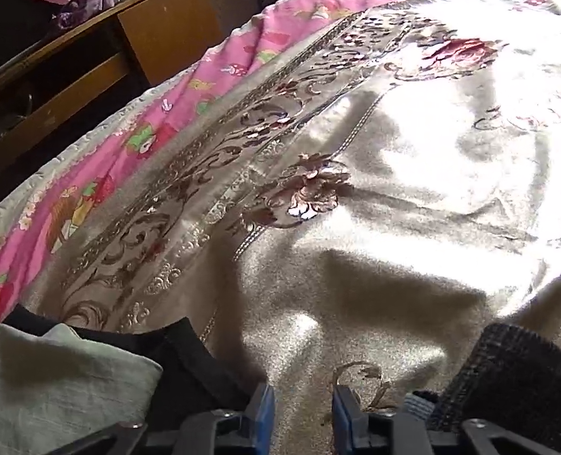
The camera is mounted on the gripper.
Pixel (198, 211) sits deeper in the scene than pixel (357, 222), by six centimetres.
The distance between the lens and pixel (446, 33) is fifty-one centimetres.
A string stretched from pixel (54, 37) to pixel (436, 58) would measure one hundred three centimetres.
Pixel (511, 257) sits twenty-one centimetres from the camera.
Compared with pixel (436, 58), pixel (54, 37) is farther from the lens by fifty-three centimetres.
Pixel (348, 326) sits twenty-one centimetres from the camera.
